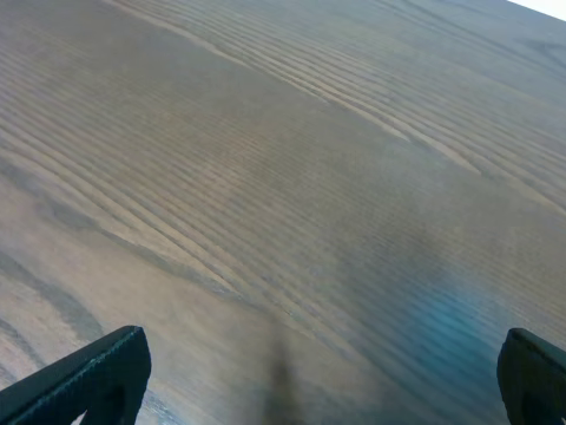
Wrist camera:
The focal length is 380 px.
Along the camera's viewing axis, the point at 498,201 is 27 centimetres out.
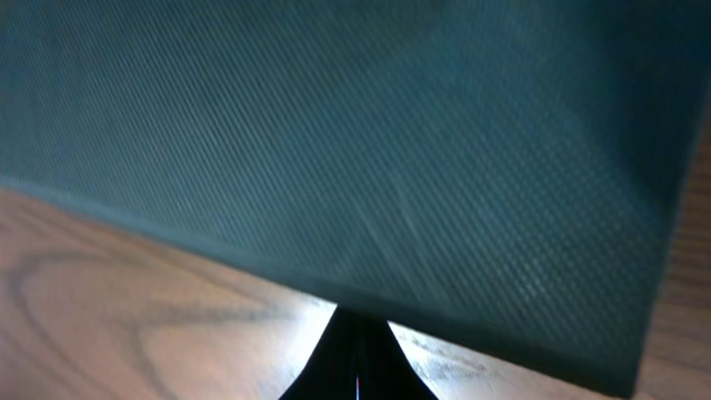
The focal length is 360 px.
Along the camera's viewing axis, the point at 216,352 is 17 centimetres out.
